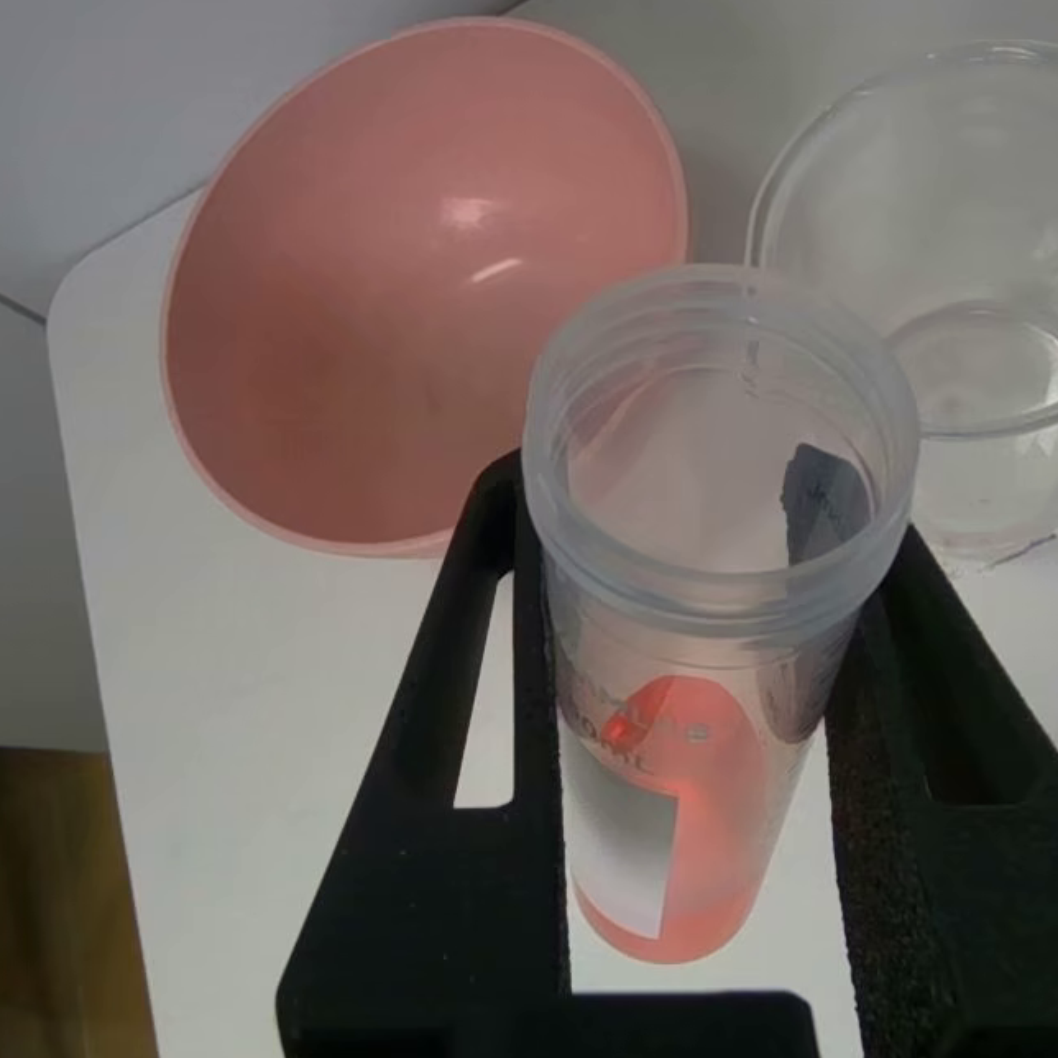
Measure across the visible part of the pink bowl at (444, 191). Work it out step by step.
Actual span ≈ 14.9 cm
Edges: (216, 494), (590, 46)
Span in the image = sqrt((590 - 216)^2 + (494 - 46)^2) = 584 px
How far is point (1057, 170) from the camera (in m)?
0.22
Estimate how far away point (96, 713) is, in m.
0.86
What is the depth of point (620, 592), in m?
0.09
